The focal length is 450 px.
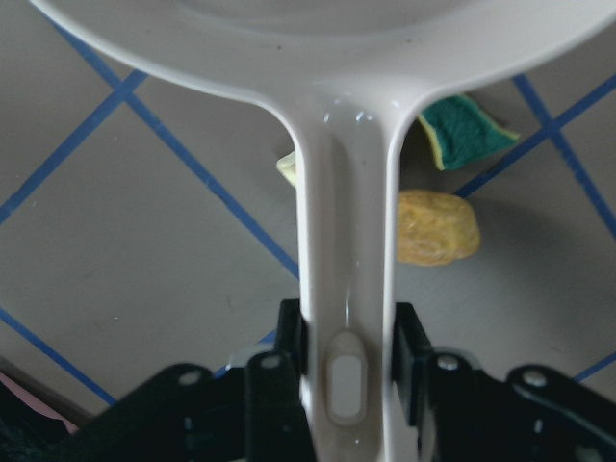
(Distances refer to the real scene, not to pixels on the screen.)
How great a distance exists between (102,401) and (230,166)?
0.834 feet

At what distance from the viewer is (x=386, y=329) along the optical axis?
14.7cm

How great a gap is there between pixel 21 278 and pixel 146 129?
0.570 ft

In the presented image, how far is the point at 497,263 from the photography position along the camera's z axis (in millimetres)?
388

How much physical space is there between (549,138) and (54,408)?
0.499m

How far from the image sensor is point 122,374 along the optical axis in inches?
15.90

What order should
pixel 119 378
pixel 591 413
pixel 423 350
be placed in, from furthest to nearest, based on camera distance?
1. pixel 119 378
2. pixel 423 350
3. pixel 591 413

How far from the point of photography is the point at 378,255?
0.149 metres

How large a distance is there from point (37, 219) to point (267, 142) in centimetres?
19.6

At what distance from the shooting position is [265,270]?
37.8cm

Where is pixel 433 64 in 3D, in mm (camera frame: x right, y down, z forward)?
(39, -53, 142)

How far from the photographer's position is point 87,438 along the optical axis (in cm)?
8.3

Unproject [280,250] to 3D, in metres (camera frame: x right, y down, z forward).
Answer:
(-0.027, 0.017, 0.373)

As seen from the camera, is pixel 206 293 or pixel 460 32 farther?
pixel 206 293

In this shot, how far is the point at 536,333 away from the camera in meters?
0.407

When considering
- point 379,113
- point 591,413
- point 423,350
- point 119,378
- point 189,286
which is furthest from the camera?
point 119,378

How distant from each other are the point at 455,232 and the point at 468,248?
17 mm

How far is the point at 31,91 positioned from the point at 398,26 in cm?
30.7

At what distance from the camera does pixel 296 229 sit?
1.210ft

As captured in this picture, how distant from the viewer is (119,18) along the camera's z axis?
134 millimetres

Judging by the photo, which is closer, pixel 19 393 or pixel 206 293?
pixel 206 293

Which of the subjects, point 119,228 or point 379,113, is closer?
point 379,113

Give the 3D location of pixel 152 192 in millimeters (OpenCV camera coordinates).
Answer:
(-127, -29, 354)
